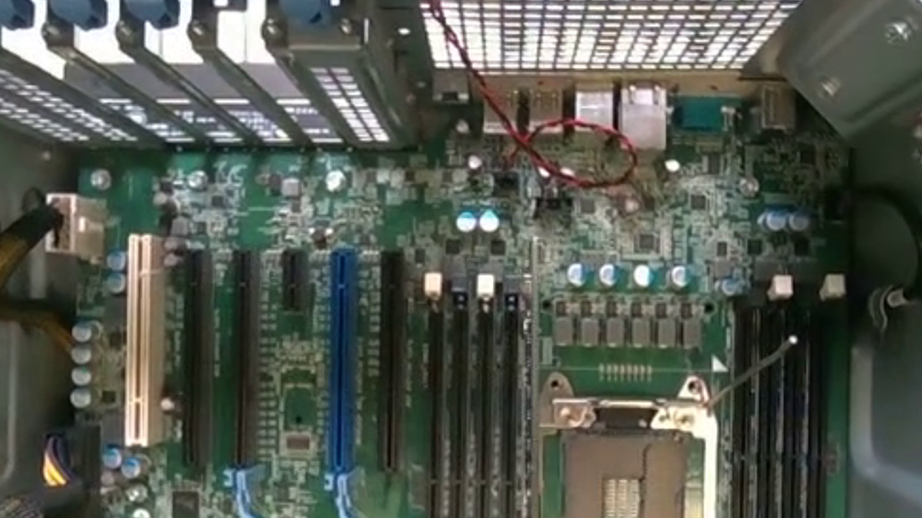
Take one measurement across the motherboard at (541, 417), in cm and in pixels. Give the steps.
Real span ≈ 30.6 cm
Edge pixels: (103, 461), (845, 388)
Span in the image = sqrt((845 - 103)^2 + (461 - 388)^2) = 746 px
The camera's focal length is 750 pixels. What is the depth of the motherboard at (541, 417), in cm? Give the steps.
Distance from the camera = focal length * real span / span in the image = 750 * 30.6 / 746 = 30.8 cm
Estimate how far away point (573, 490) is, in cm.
30.7
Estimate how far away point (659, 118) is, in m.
0.278
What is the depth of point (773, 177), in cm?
30.6
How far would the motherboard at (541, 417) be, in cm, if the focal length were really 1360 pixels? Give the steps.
Distance from the camera = focal length * real span / span in the image = 1360 * 30.6 / 746 = 55.8 cm
